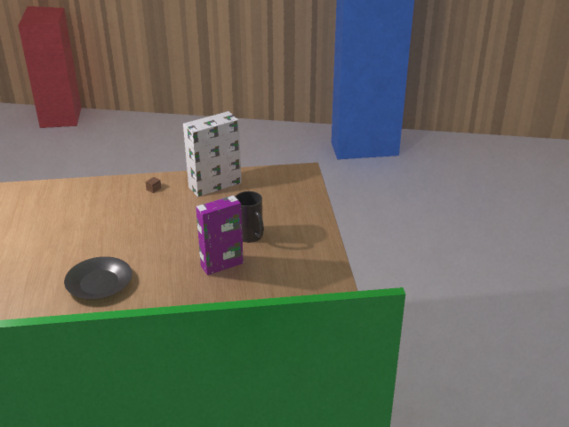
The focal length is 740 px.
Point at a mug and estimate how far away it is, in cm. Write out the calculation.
Pixel: (251, 215)
Endpoints: (247, 191), (256, 240)
Apparent size = √((256 - 247)² + (240 - 191)²) = 50 px
Physical size ≈ 13.1 cm
Depth = focal length × physical size / apparent size = 740 × 13.1 / 50 = 193.9 cm
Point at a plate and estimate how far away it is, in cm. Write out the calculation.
Pixel: (98, 277)
Endpoints: (65, 285), (131, 269)
Apparent size = √((131 - 65)² + (285 - 269)²) = 68 px
Physical size ≈ 15.9 cm
Depth = focal length × physical size / apparent size = 740 × 15.9 / 68 = 173.0 cm
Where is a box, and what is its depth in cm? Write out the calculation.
Pixel: (220, 235)
Endpoints: (198, 237), (241, 233)
Apparent size = √((241 - 198)² + (237 - 233)²) = 43 px
Physical size ≈ 10.8 cm
Depth = focal length × physical size / apparent size = 740 × 10.8 / 43 = 185.9 cm
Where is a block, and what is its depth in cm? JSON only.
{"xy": [153, 184], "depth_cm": 214.0}
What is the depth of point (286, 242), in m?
1.956
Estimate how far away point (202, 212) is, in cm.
174.7
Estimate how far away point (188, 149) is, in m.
2.089
